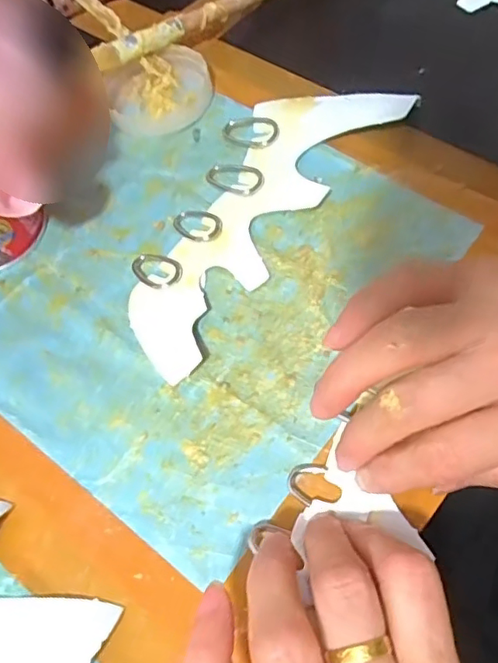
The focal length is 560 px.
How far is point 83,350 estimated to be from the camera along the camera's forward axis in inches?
11.28

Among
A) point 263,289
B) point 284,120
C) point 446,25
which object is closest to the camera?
point 263,289

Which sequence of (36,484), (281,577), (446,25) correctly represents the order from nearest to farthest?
(281,577), (36,484), (446,25)

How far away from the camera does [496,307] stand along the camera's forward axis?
0.623ft

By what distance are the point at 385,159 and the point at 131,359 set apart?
0.582 ft

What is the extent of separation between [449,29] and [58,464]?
0.362 metres

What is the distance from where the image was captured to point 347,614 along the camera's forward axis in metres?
0.163

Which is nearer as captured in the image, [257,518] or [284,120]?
[257,518]

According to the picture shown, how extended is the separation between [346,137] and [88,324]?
0.176 meters

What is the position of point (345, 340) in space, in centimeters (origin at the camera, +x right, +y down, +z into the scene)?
(3.8, 0.4, 21.4)

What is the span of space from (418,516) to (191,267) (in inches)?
6.56

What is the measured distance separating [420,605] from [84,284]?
22.5 cm

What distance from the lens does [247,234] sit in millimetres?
303

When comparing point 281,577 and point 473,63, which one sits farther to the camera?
point 473,63

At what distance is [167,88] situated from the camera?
36.3 centimetres

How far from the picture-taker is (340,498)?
225 mm

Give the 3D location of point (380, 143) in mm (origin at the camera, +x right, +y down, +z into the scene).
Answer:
(76, -107, 323)

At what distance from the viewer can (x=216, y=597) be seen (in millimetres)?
175

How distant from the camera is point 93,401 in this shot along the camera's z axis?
0.890 ft

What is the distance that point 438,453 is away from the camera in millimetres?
188

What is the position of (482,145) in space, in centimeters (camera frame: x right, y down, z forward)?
(16.5, -13.1, 38.9)

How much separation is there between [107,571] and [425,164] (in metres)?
0.261
